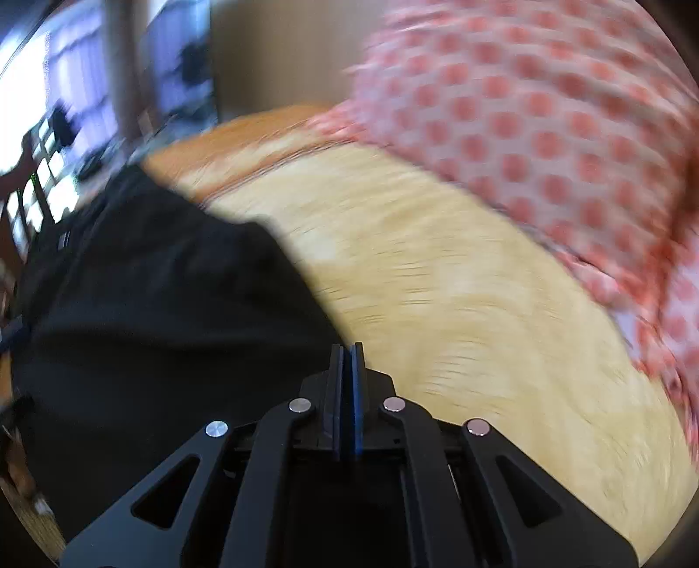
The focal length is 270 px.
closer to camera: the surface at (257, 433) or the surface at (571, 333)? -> surface at (257, 433)
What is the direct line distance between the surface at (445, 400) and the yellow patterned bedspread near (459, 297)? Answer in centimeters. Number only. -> 6.9
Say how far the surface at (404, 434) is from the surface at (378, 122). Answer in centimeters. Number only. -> 35.9
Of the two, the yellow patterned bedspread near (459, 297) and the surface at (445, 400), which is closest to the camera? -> surface at (445, 400)
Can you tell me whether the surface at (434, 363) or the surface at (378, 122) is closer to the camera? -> surface at (434, 363)
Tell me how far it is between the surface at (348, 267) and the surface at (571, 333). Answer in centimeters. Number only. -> 17.4
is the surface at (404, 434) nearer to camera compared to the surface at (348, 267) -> yes
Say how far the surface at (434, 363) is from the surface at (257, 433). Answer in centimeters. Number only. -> 10.1
